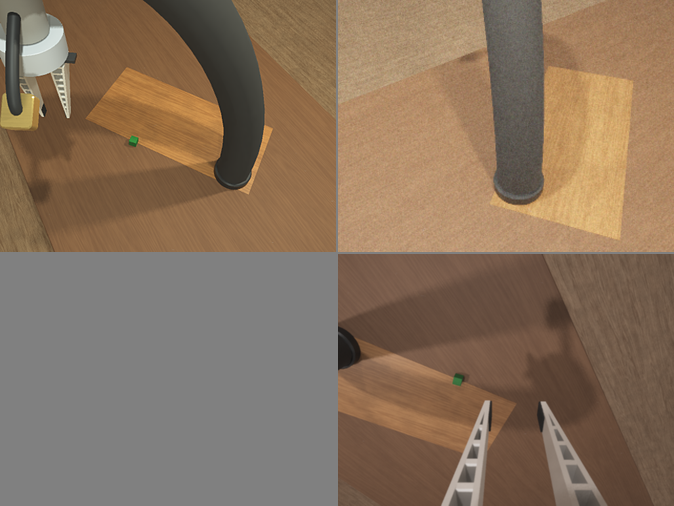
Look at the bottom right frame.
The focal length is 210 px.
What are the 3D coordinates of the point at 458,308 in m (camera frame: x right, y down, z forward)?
(-0.090, -0.136, 0.391)

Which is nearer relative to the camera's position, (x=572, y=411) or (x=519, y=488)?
(x=572, y=411)

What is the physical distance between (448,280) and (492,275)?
7.9 cm

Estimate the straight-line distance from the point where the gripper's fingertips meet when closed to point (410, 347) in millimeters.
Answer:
356

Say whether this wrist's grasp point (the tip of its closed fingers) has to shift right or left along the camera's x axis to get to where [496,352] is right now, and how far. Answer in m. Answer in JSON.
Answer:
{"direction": "left", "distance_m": 0.027}

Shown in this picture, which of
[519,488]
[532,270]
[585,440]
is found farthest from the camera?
[519,488]

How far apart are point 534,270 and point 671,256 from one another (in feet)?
3.90

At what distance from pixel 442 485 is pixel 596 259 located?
126.7 centimetres

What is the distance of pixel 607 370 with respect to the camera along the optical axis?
141.0 cm

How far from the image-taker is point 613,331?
4.197 ft

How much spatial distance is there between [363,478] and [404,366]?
1.453 feet

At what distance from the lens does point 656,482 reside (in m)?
1.97

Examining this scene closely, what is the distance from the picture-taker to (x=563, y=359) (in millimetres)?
437

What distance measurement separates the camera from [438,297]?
1.253 feet

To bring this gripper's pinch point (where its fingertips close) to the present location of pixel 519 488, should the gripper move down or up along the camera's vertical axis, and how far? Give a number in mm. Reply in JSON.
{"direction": "down", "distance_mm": 324}

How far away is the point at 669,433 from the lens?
1.67 metres

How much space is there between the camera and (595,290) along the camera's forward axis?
116.9 centimetres

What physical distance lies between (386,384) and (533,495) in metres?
0.55

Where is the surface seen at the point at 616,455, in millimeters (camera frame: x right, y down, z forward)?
(307, 209, 572)

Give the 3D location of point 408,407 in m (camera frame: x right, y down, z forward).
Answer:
(-0.237, 0.067, 0.505)

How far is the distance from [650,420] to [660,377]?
385 mm

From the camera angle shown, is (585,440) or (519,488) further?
(519,488)

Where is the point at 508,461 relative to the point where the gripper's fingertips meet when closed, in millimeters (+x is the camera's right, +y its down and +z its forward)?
(-1, 215, 440)

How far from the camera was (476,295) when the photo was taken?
1.243 ft

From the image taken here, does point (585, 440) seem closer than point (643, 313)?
Yes

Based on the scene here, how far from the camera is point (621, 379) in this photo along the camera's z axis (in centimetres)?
143.9

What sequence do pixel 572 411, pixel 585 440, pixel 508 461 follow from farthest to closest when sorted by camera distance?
pixel 508 461, pixel 585 440, pixel 572 411
